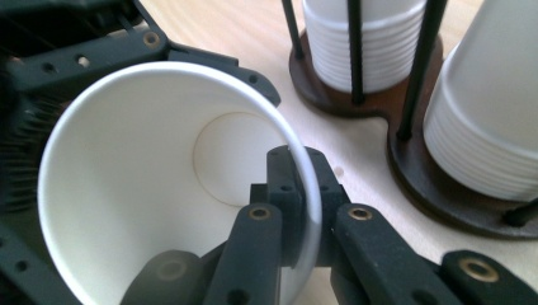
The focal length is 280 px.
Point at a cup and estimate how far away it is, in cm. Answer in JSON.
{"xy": [165, 136], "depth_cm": 11.5}
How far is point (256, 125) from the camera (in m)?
0.136
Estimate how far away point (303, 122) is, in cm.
20.2
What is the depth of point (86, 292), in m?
0.075
